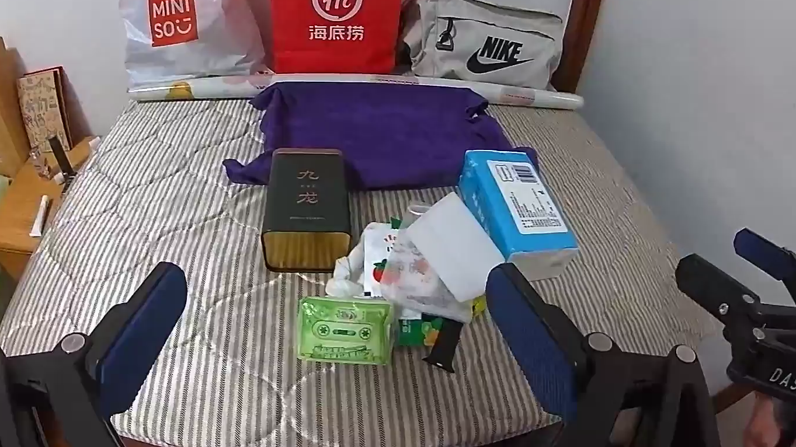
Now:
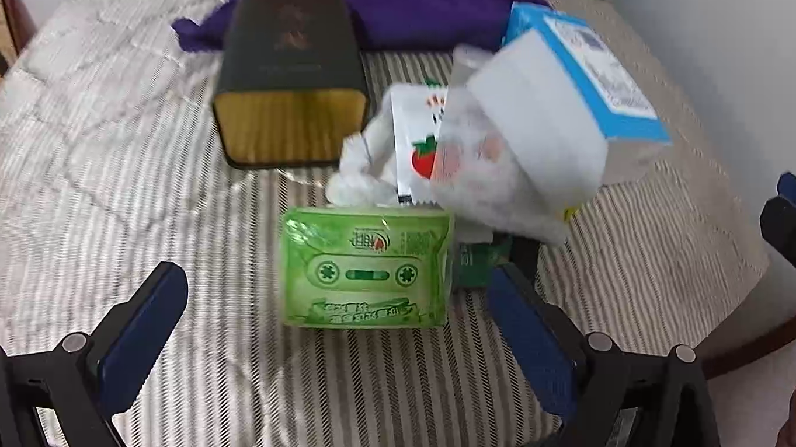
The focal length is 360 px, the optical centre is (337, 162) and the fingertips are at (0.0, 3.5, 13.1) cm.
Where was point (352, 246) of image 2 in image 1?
[337, 317]
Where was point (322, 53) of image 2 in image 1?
[326, 207]
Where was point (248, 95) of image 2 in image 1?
[281, 233]
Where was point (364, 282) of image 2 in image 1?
[342, 336]
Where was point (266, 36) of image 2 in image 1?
[291, 192]
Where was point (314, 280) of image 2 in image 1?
[316, 334]
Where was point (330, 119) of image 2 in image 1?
[330, 245]
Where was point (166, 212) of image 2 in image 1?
[227, 294]
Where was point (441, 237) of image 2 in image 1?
[385, 315]
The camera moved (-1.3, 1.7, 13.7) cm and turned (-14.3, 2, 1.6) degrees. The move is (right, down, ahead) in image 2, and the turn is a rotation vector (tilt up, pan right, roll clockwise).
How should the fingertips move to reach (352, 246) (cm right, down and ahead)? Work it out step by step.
Match in image 1: (337, 317)
Lens distortion: too large to triangulate
Estimated depth ~ 14.1 cm
Right of the camera = (x - centre x) * depth / focal length = (352 - 337) * 14.1 / 360 = 0.6 cm
Down from the camera = (y - centre y) * depth / focal length = (246 - 162) * 14.1 / 360 = 3.3 cm
Offset = (right, down, depth) - fingertips = (0.6, 3.3, 14.1) - (0.0, 3.5, 13.1) = (0.6, -0.2, 1.0) cm
Between the fingers? maybe
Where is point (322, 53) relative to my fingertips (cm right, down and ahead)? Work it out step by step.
Match in image 1: (326, 207)
Lens distortion: small
Corrected for the turn = (326, 207) rotated by (14.3, -2, -1.6) degrees = (313, 117)
Disparity in y = 117 - 53 = 64 px
Pixels from centre = 117 - 162 = -45 px
Depth = (focal length * move down - pixels from centre * move ahead) / disparity = (360 * 1.7 - (-45) * 13.7) / 64 = (612 - (-616.5)) / 64 = 1228.5 / 64 = 19.2 cm
Right of the camera ~ -0.8 cm
Down from the camera ~ -6.0 cm
Offset = (right, down, depth) - fingertips = (-0.8, -6.0, 19.2) - (0.0, 3.5, 13.1) = (-0.8, -9.5, 6.1) cm
Between the fingers? no
